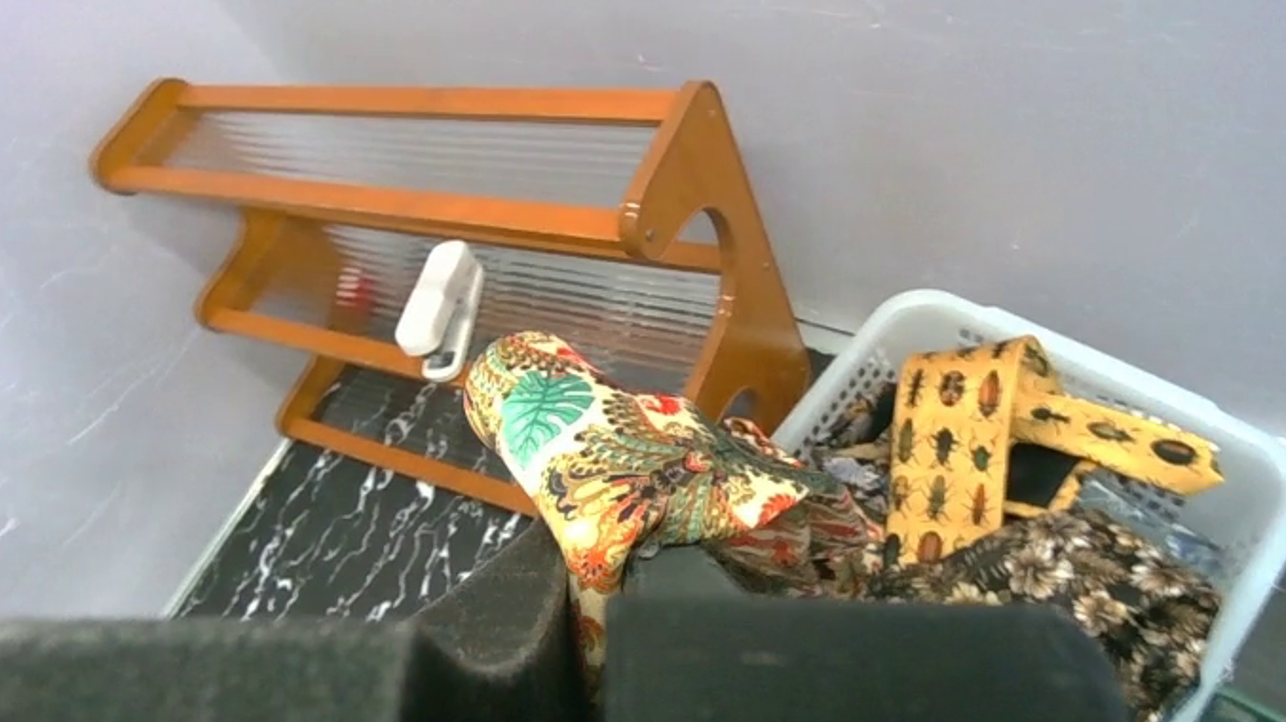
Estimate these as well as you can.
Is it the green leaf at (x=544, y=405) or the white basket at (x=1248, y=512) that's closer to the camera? green leaf
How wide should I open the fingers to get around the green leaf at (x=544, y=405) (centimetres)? 1.4
